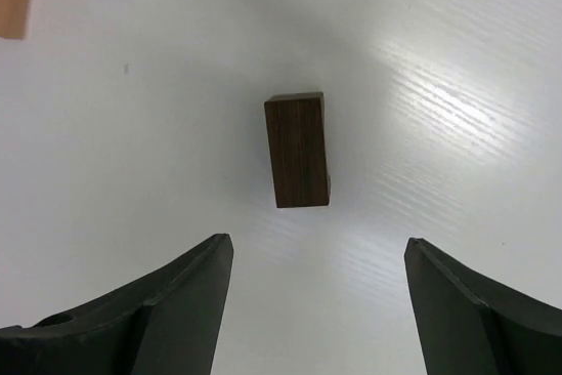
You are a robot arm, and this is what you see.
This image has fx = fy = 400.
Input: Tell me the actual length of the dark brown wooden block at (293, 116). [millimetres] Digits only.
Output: 61
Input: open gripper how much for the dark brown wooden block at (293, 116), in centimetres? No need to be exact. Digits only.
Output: 3
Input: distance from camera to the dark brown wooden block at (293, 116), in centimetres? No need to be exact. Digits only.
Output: 21
